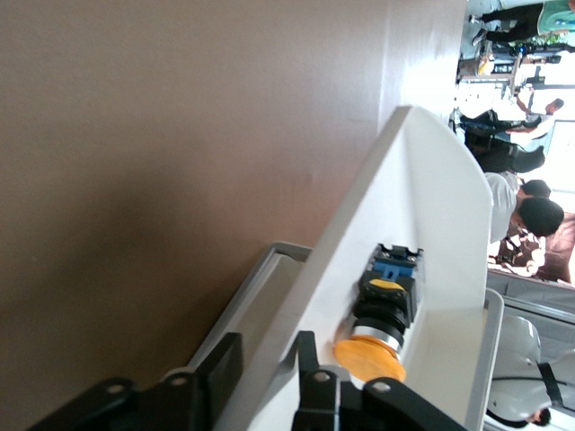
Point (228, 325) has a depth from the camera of 41.3 cm.
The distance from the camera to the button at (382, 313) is 19.6 cm.
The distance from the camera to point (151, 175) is 31.3 cm.
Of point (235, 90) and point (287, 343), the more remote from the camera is point (235, 90).
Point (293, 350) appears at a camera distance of 14.3 cm.
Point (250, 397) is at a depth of 12.9 cm.
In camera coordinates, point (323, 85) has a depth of 53.6 cm.
